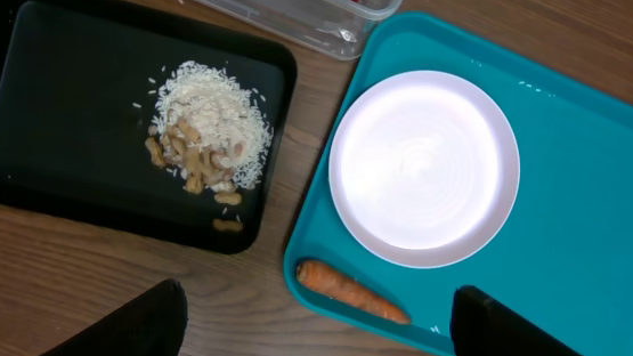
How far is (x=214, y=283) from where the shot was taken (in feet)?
1.17

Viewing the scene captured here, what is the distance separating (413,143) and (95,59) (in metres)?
0.31

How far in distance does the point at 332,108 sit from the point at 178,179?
16.1 centimetres

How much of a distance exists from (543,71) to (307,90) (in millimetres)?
238

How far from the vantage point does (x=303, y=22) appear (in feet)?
1.14

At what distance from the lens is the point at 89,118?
341 mm

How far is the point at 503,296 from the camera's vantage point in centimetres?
38.3

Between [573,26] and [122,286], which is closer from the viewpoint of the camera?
[122,286]

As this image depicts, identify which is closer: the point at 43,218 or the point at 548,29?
the point at 43,218

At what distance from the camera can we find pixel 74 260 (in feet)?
1.13

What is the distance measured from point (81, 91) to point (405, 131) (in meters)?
0.31

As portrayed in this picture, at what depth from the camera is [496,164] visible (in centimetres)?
36.3

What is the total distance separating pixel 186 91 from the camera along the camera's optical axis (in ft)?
1.13

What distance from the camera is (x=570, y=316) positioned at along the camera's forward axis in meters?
0.39

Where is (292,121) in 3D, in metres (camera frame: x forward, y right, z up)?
(0.358, -0.023, 0.055)

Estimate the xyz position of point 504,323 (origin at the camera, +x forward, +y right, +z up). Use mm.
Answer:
(72, 37, -28)

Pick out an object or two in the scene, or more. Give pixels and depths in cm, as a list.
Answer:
- food scraps [208, 144]: 33.8 cm
- teal tray [593, 191]: 38.8 cm
- white plate [424, 168]: 36.7 cm
- black tray [23, 88]: 33.5 cm
- carrot [351, 291]: 34.6 cm

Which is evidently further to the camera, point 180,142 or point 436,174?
point 436,174
